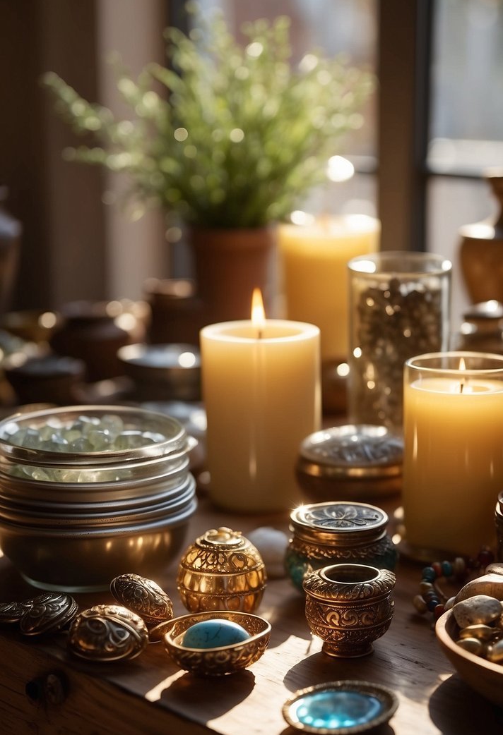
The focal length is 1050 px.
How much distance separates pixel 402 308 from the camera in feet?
3.46

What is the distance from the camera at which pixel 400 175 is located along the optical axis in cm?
160

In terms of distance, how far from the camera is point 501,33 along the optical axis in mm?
1718

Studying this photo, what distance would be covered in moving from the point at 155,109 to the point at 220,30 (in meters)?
0.14

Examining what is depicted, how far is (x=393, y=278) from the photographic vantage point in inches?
41.3

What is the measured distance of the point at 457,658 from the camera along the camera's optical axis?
63cm

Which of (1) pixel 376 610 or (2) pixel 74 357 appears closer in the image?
(1) pixel 376 610

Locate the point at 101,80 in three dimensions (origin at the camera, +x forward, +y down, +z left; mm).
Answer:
(1890, -522, 272)

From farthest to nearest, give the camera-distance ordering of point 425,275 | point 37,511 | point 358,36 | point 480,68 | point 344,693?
point 358,36
point 480,68
point 425,275
point 37,511
point 344,693

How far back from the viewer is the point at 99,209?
195 centimetres

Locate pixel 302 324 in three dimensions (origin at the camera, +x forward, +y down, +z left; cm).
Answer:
(106, -4, -5)

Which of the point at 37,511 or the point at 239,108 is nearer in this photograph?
the point at 37,511

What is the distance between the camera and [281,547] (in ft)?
2.90

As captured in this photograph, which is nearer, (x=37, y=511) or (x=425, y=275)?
(x=37, y=511)

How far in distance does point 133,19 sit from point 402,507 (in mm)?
1294

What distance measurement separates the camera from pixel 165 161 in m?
1.45

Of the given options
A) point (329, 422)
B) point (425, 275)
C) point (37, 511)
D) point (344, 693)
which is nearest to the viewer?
point (344, 693)

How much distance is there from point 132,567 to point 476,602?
0.28 metres

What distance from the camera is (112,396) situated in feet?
4.47

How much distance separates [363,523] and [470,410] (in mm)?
142

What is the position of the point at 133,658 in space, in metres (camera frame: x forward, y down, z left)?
(0.72, 0.20, 0.08)

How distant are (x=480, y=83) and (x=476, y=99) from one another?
0.03 m

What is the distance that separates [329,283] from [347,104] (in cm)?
31
